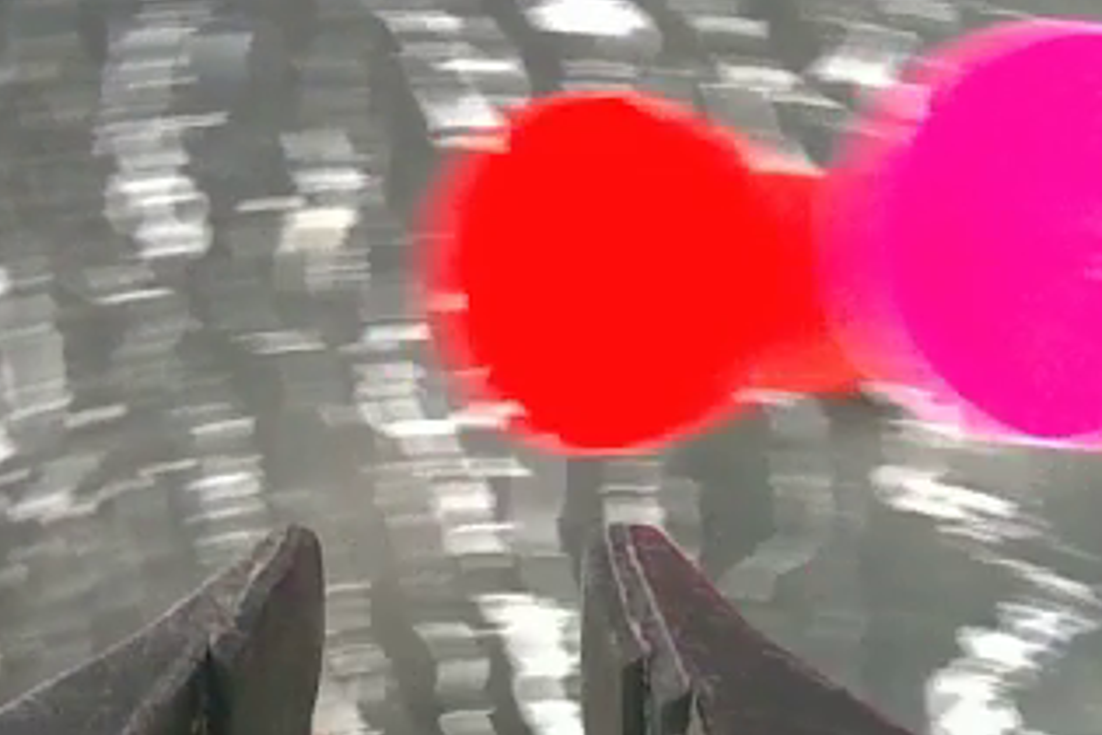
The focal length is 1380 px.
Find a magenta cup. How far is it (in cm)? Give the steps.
Location: (1065, 253)
Endpoints: (1070, 22), (1070, 446)
Apparent span = 446 - 22 = 424 px
Actual span: about 8.3 cm
Distance from the camera = focal length * actual span / apparent span = 1380 * 8.3 / 424 = 27.0 cm
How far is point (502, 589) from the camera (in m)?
0.522
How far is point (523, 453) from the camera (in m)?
0.516
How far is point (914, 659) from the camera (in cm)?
44.8
